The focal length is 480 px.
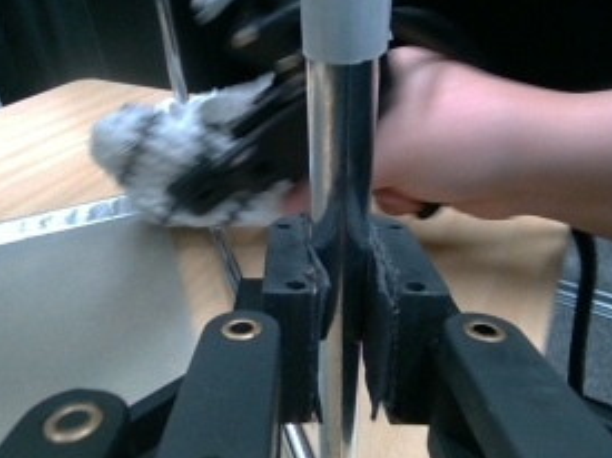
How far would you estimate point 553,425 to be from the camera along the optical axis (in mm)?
55

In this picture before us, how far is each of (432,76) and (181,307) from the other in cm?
17.5

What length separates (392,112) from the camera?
21.8cm

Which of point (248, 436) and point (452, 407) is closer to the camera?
point (248, 436)

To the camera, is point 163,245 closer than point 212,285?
No

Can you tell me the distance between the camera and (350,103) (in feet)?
0.259

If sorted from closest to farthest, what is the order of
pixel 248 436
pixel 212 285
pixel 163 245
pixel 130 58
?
pixel 248 436
pixel 212 285
pixel 163 245
pixel 130 58

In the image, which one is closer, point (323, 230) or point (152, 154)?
point (323, 230)

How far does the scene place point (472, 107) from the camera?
0.217m

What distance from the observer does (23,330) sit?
9.97 inches

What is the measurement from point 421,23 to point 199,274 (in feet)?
0.595

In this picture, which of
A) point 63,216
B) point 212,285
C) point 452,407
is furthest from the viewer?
point 63,216

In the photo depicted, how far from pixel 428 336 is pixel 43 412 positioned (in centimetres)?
5.6

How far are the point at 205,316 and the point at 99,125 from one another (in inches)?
4.76

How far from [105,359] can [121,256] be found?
0.086 metres

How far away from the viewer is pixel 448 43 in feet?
0.772

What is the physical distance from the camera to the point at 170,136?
0.257m

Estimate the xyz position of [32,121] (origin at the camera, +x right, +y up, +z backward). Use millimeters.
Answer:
(-300, 118, -515)

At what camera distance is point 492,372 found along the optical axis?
2.52 inches

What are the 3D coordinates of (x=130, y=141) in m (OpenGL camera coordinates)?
(-0.095, 0.047, -0.256)

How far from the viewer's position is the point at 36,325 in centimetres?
25.6

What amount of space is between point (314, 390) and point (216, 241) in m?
0.236

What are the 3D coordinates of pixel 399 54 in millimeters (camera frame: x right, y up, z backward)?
(44, 82, -229)
